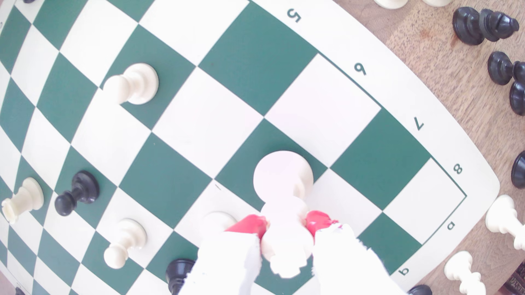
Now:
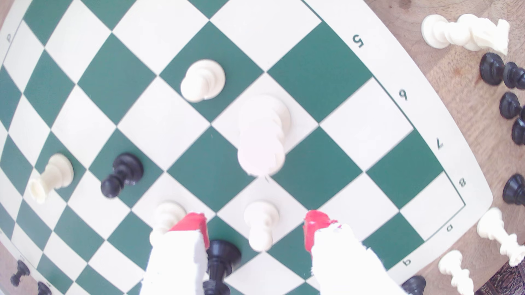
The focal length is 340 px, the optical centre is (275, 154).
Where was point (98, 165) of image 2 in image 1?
[61, 186]
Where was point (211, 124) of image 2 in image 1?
[151, 130]
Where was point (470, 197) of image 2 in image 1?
[471, 186]
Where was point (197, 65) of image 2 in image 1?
[128, 70]
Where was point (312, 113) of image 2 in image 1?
[254, 105]
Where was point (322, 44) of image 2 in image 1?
[255, 25]
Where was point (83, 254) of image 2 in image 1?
[66, 278]
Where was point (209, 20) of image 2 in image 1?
[138, 23]
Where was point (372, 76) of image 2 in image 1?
[317, 52]
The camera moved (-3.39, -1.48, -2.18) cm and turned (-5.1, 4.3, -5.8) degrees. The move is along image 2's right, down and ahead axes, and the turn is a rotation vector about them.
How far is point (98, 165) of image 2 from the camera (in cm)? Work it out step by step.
In image 1: (61, 186)
Lens distortion: too large to triangulate
Depth ≈ 16.8 cm
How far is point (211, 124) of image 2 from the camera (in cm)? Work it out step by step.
In image 1: (151, 130)
Lens distortion: too large to triangulate
Depth ≈ 16.1 cm
